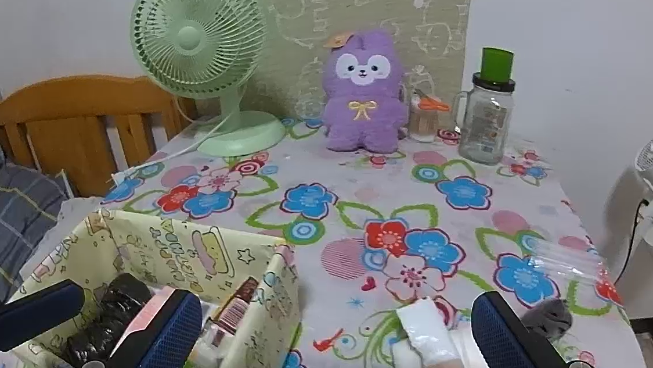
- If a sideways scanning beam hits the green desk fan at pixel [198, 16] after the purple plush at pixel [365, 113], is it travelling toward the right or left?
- left
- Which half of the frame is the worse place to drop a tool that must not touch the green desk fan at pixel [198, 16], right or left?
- left
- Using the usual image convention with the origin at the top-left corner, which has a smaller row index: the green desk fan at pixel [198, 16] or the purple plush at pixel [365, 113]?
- the green desk fan
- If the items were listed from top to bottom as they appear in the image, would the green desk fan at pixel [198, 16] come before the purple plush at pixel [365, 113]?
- yes
